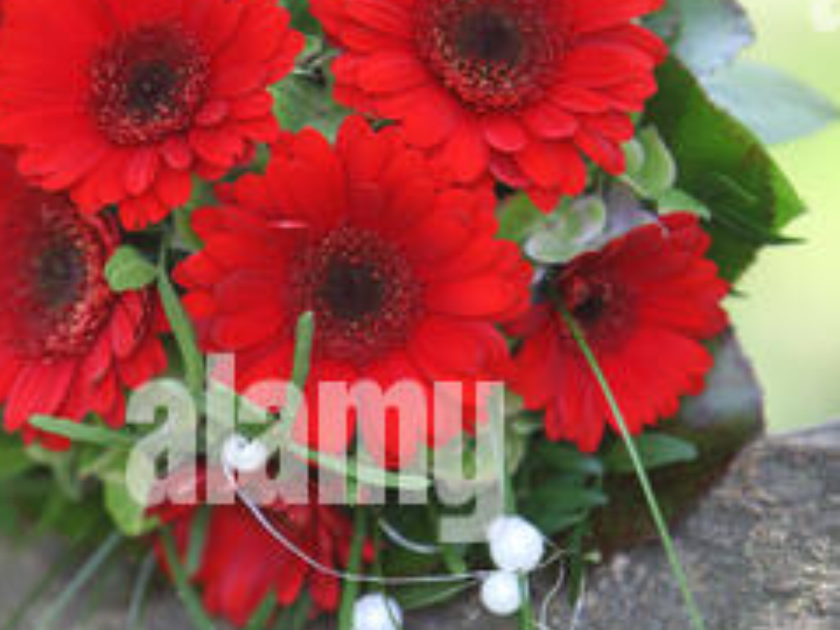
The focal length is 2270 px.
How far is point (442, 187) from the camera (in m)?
0.500
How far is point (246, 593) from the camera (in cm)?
56.6
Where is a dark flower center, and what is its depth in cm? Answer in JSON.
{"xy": [491, 36], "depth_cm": 51.0}
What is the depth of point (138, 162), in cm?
50.6
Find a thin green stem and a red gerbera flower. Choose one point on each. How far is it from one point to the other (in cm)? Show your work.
Thin green stem: at (684, 593), depth: about 51.3 cm
Red gerbera flower: at (358, 285), depth: about 50.8 cm
Difference in the image plane: about 10.1 cm
Depth difference = 51.3 - 50.8 = 0.5 cm
Total distance = sqrt(difference in the image plane^2 + depth difference^2) = sqrt(10.1^2 + 0.5^2) = 10.1 cm
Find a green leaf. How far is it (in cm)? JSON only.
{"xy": [722, 169], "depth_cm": 54.1}
